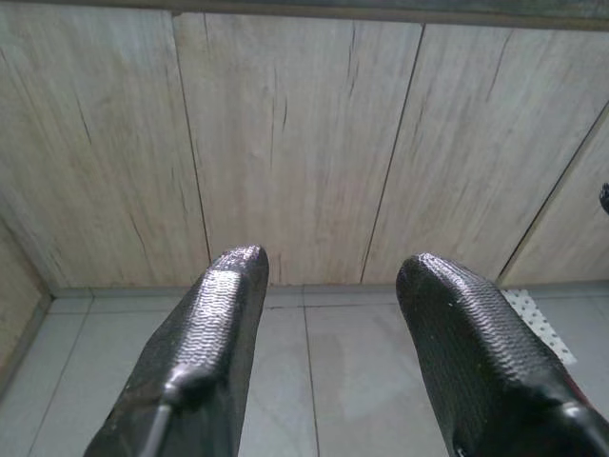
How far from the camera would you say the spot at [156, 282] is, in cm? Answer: Around 89.0 centimetres
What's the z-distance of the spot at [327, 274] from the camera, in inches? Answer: Around 36.6 inches
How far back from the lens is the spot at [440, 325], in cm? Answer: Around 7.7 centimetres
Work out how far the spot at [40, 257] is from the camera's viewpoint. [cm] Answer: Around 80.8 centimetres
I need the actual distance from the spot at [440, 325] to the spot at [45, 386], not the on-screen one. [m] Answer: Around 0.947 metres
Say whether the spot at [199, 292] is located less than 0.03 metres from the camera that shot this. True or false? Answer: False
